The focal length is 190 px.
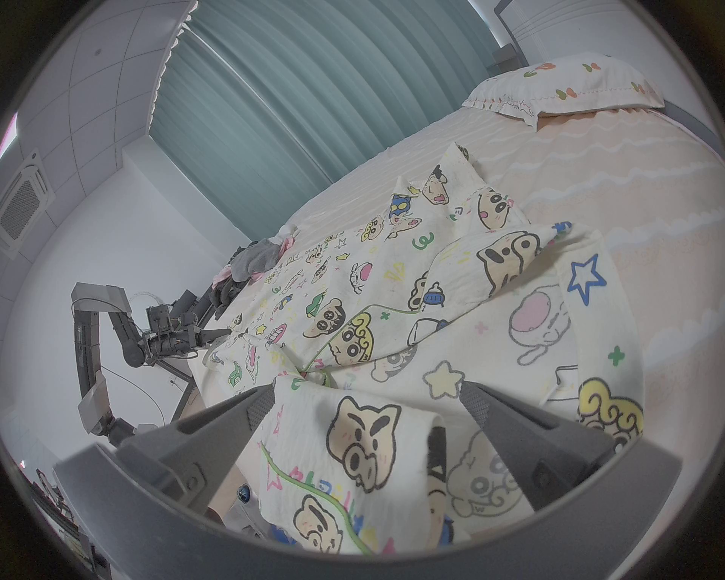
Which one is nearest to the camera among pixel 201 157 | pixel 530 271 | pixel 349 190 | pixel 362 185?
pixel 530 271

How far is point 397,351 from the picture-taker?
0.137 m

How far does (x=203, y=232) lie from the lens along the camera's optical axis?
2.056 metres

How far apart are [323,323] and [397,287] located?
8.7 cm

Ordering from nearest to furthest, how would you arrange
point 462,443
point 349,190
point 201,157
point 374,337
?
point 462,443 < point 374,337 < point 349,190 < point 201,157

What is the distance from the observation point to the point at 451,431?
79 millimetres

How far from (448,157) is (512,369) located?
231mm

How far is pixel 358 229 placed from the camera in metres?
0.326

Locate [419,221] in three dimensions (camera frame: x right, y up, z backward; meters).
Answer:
(0.060, 0.071, -0.193)

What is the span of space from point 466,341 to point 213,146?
2.643m

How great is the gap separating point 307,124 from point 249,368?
1.769m

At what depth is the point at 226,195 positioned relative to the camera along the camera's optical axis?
1957 millimetres

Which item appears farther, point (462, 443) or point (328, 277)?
point (328, 277)

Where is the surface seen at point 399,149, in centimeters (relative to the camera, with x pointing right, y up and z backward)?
(16.7, 62.9, -75.2)

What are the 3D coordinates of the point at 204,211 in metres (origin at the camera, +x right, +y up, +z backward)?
(-2.097, 1.041, -2.040)

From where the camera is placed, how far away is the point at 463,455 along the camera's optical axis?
0.223ft

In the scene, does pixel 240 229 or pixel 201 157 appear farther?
pixel 240 229

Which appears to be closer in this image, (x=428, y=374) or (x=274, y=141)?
(x=428, y=374)

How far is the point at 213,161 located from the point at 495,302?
2.748m

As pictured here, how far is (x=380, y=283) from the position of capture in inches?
7.29

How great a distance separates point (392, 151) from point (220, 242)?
8.145 ft

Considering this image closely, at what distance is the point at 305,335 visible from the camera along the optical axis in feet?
0.655

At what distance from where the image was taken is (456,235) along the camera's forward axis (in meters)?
0.178
